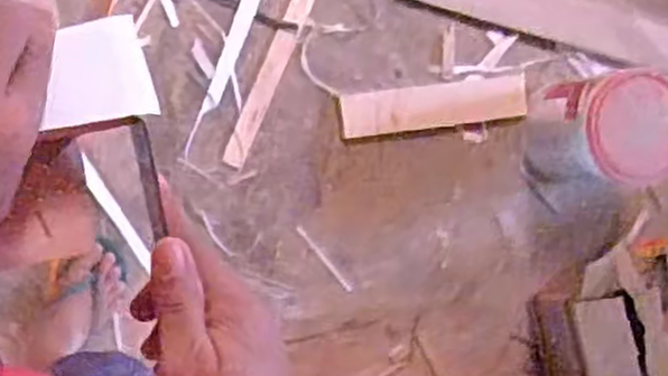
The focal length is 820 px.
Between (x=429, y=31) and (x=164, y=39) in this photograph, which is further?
(x=429, y=31)

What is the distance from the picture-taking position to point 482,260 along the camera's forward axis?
1536mm

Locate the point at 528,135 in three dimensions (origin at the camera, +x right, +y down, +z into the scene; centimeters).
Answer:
(31.0, -8.6, 143.1)

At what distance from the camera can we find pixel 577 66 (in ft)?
4.705

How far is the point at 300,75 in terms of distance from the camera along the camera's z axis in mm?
1318

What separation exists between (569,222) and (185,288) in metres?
1.105

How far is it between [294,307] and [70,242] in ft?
3.061

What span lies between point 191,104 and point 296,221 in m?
0.263

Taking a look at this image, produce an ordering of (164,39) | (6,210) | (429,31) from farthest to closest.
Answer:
(429,31) > (164,39) > (6,210)

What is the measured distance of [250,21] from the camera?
1285 millimetres

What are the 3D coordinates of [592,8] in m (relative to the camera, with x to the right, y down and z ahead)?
(0.418, -0.299, 1.460)

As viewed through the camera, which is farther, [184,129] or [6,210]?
[184,129]

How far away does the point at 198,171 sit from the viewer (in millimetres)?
1275

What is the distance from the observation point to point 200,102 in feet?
4.168

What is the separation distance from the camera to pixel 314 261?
1386 millimetres

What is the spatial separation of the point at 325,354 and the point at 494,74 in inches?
21.32

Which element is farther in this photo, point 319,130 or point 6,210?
point 319,130

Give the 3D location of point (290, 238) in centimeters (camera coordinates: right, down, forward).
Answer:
(-7.5, 8.4, 136.8)

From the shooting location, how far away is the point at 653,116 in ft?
4.308

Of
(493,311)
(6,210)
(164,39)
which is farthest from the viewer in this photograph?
(493,311)

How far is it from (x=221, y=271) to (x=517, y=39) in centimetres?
61.8

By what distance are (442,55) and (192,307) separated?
1.048 metres

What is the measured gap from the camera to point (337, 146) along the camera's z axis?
4.437 ft
